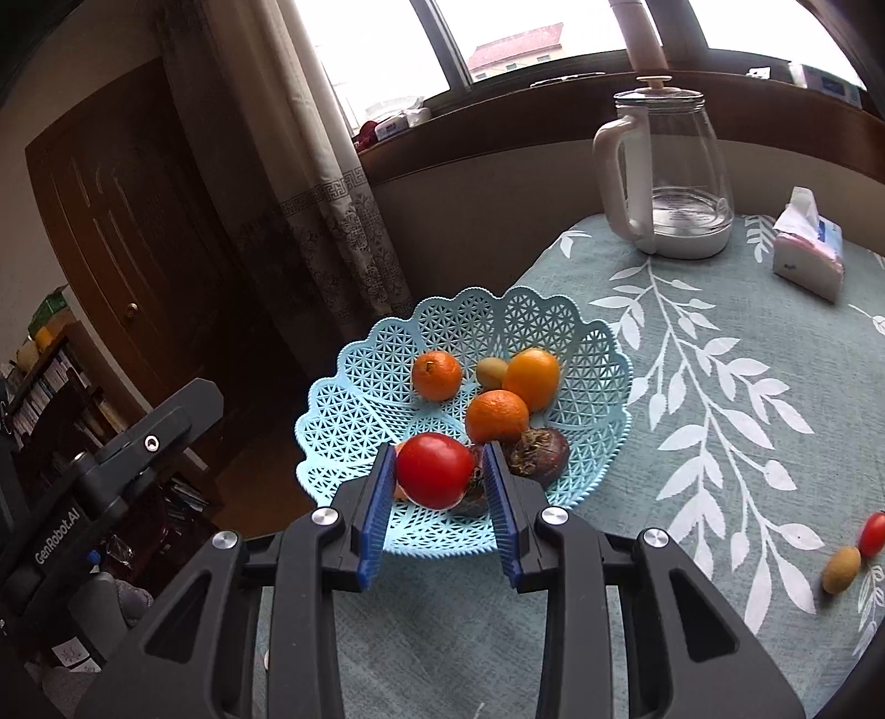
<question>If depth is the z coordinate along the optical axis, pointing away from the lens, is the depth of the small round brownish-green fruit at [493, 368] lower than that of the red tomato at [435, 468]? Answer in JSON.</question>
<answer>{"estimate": "no"}</answer>
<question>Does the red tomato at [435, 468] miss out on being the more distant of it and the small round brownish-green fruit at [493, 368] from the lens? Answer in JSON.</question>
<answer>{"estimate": "yes"}</answer>
